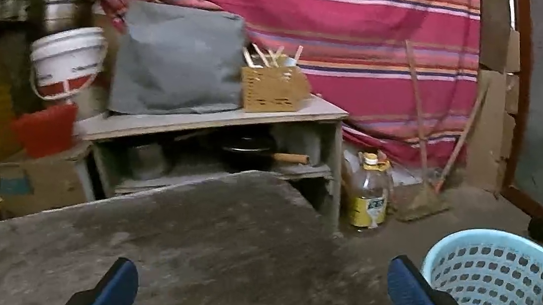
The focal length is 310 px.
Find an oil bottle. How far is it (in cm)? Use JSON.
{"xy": [369, 191], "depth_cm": 115.7}
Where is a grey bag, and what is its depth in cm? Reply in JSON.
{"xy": [179, 59], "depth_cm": 82.7}
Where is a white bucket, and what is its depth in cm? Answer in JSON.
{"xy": [67, 59], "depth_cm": 82.6}
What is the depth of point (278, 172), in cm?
94.0
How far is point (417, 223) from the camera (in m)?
1.234
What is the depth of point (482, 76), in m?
1.272
